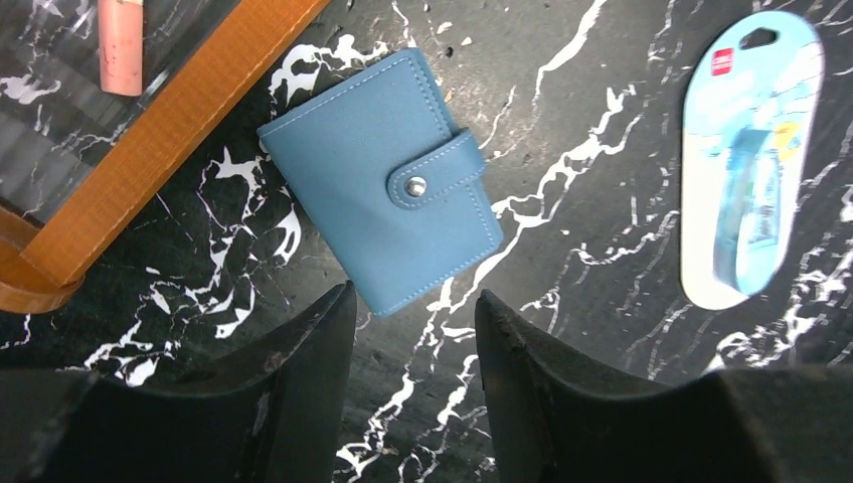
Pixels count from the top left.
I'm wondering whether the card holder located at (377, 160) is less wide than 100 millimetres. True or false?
True.
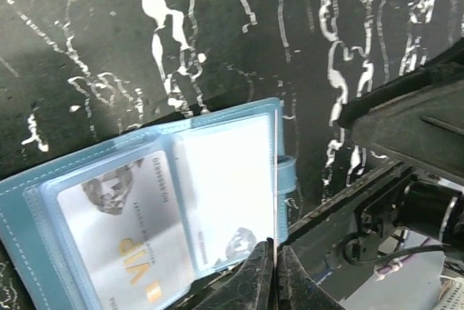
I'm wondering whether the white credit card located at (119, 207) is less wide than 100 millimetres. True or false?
True.
